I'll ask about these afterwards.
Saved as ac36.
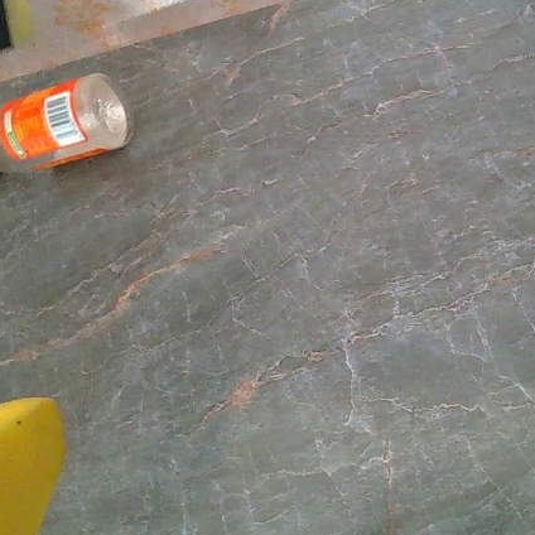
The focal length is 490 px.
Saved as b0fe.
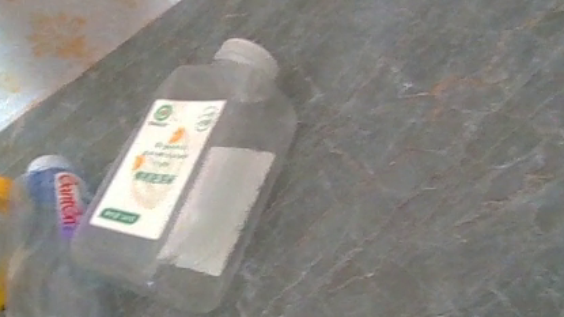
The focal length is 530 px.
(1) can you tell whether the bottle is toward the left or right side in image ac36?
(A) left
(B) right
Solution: (A)
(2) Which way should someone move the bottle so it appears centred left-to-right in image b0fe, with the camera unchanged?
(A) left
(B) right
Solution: (B)
